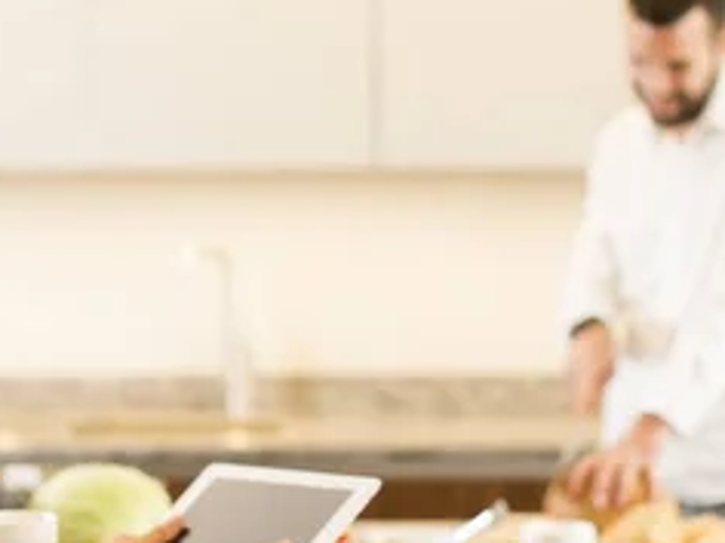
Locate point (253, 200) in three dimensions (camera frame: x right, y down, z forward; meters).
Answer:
(-0.25, -0.16, 5.03)

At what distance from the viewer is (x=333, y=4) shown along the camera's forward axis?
181 inches

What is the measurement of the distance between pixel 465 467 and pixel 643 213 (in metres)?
0.62

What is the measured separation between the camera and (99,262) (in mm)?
5035

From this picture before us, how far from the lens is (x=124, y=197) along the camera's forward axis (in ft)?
16.5

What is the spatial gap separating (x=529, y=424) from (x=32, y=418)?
109 centimetres

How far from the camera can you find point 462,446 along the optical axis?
4.44 metres

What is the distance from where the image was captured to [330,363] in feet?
16.5

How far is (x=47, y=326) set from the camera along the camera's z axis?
504 centimetres

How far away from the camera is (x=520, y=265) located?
5.06 m

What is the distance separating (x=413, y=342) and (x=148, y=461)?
0.89 m

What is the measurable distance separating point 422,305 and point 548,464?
0.73 meters

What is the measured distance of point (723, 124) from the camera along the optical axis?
4145 millimetres

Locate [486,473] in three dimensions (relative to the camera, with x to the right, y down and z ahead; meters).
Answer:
(0.24, 0.40, 4.43)

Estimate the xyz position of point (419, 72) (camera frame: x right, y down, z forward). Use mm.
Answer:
(118, -414, 4627)

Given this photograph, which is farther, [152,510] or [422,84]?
[422,84]

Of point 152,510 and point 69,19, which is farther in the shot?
point 69,19

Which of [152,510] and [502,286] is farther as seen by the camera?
[502,286]

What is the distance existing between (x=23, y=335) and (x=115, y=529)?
102 inches

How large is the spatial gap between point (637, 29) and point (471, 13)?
1.39 feet

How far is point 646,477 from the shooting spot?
10.9 ft
